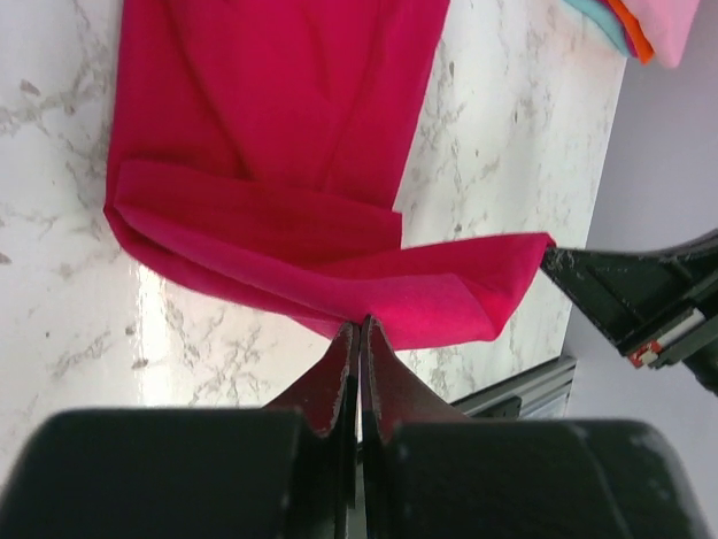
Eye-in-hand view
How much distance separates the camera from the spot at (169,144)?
~27.6 cm
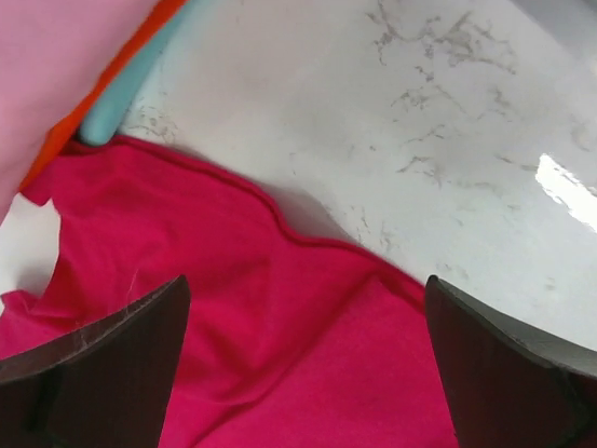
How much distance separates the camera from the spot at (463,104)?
~17.9 cm
